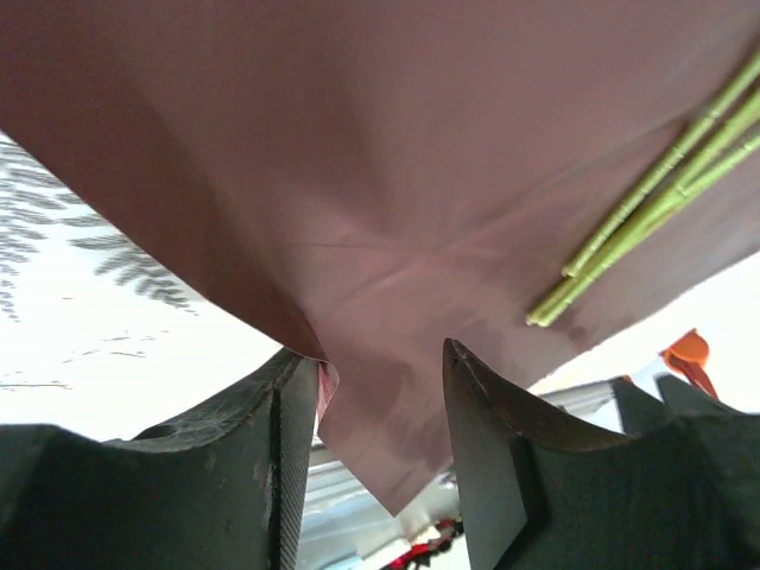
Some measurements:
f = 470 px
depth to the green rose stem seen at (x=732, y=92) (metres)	0.190
